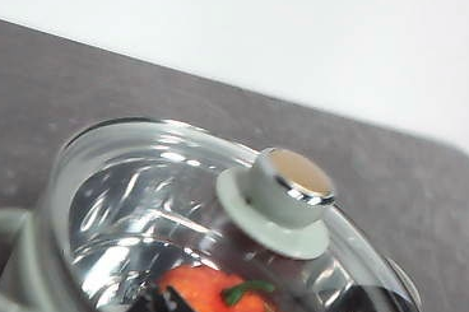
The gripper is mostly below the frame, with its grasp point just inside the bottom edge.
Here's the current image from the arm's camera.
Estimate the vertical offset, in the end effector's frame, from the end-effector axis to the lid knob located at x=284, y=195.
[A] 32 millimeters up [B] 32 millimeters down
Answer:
B
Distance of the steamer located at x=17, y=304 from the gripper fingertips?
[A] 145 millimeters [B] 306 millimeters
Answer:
A
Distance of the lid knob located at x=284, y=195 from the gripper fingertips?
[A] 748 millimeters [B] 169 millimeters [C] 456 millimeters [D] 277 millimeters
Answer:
B
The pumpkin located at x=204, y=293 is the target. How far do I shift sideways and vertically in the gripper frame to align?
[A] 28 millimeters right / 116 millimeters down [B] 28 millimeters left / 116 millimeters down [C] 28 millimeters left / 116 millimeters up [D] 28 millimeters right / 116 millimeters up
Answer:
A
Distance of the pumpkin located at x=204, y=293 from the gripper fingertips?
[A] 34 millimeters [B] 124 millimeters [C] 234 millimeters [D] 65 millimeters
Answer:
C
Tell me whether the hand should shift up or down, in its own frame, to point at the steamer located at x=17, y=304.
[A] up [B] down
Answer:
B
